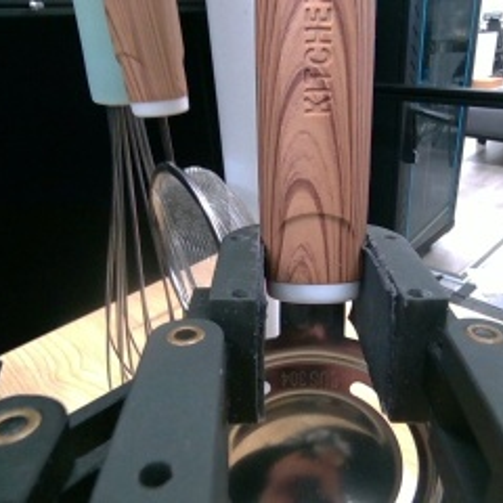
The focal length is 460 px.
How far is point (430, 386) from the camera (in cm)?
7.7
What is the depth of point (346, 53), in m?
0.088
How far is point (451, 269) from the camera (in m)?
1.956
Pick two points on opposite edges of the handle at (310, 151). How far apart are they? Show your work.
Physical span ~ 2.3 cm
Endpoints: (260, 151), (369, 151)
Apparent span = 369 - 260 = 109 px
